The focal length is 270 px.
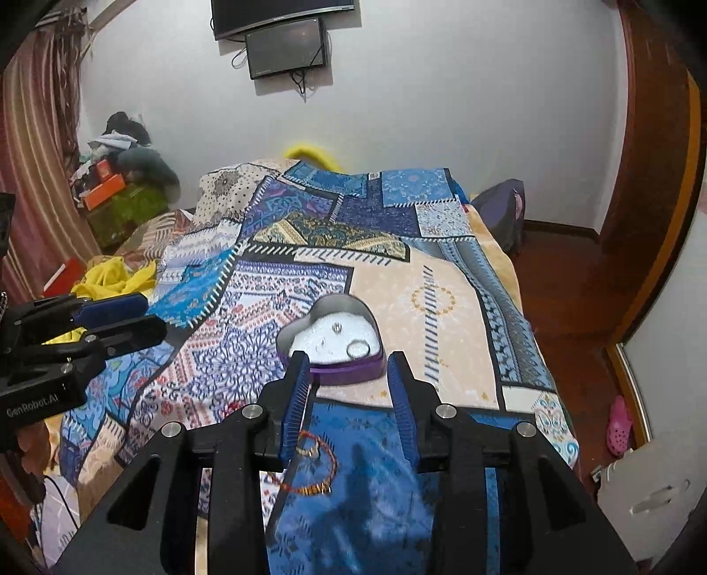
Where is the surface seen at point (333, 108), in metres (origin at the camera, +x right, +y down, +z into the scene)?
(-0.054, -0.942, 1.172)

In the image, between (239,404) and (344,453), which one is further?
(239,404)

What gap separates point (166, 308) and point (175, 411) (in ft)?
0.593

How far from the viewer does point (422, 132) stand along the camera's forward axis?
1206 millimetres

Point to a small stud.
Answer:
(337, 327)

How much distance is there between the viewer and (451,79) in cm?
97.7

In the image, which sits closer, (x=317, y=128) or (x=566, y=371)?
(x=566, y=371)

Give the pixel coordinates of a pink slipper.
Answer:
[619,425]

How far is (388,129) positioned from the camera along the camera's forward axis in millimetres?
1220

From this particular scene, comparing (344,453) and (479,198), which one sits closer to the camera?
(344,453)

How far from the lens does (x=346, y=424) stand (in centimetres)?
20.4

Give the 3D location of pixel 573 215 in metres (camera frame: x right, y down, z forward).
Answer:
(1.596, -0.540, 1.346)

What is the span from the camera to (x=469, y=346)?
25.4 cm

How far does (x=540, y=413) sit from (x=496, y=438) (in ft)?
0.655

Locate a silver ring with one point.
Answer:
(358, 350)

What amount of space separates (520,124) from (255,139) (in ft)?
4.869

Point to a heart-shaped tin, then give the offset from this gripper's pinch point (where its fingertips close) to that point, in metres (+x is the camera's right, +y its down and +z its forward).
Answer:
(328, 303), offset (-0.018, -0.025, 0.165)

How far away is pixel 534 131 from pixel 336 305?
1.611 m

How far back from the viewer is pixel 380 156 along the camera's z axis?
1.331 m

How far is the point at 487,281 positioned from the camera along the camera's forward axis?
0.403m

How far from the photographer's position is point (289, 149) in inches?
52.87
